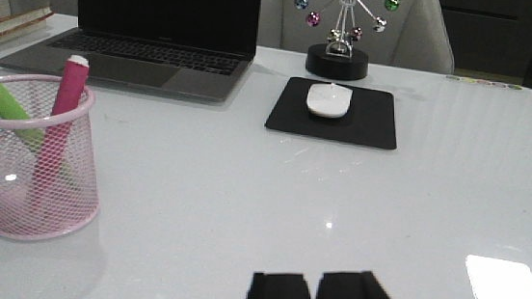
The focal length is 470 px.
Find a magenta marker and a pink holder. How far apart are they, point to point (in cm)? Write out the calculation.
Magenta marker: at (75, 67), depth ≈ 35.3 cm
Pink holder: at (48, 200), depth ≈ 34.6 cm
Difference across the image ≈ 9.8 cm
Depth difference = 35.3 - 34.6 = 0.7 cm
Total distance = √(difference across the image² + depth difference²) = √(9.8² + 0.7²) = 9.8 cm
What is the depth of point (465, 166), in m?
0.556
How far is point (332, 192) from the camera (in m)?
0.467
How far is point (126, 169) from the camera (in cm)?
45.6
